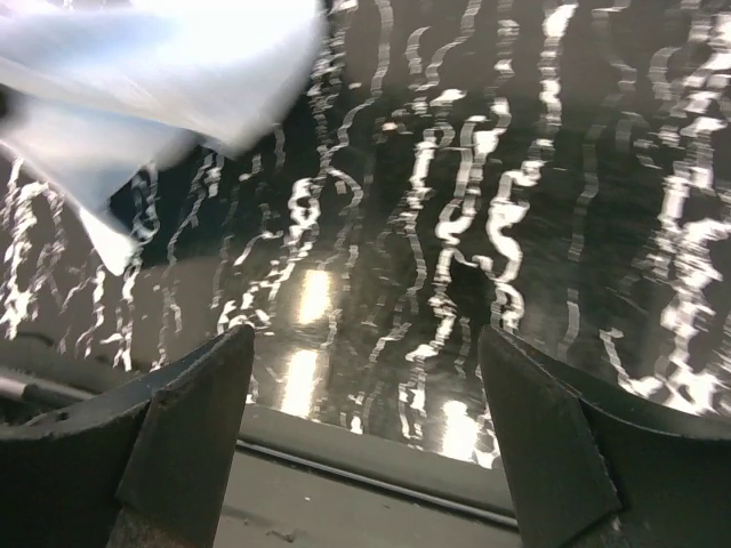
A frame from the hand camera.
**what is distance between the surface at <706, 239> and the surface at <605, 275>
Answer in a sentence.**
The distance is about 7.3 cm.

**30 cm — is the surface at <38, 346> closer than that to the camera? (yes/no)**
No

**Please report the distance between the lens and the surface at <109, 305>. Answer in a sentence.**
The camera is 42.5 cm from the surface at <109, 305>.

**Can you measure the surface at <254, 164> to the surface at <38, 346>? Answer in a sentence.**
I'd say 28.6 cm.

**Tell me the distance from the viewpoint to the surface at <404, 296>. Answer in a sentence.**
It's roughly 36.7 cm from the lens.

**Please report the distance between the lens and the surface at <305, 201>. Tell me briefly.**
About 38.8 cm.

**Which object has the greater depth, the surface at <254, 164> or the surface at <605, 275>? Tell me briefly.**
The surface at <254, 164>, by depth.

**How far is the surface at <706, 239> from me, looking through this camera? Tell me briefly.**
Close to 32.2 cm.

